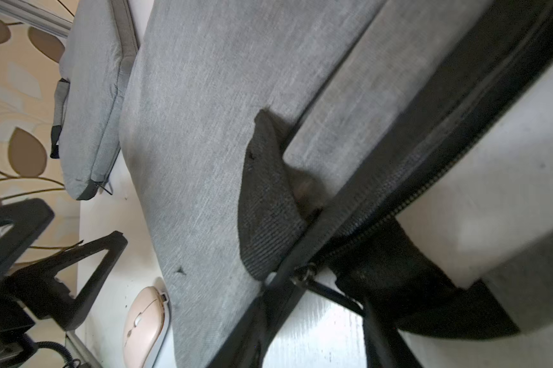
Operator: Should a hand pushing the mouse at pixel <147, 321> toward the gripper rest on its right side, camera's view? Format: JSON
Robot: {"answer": "no"}
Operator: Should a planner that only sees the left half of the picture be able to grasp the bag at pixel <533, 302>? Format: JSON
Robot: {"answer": "no"}
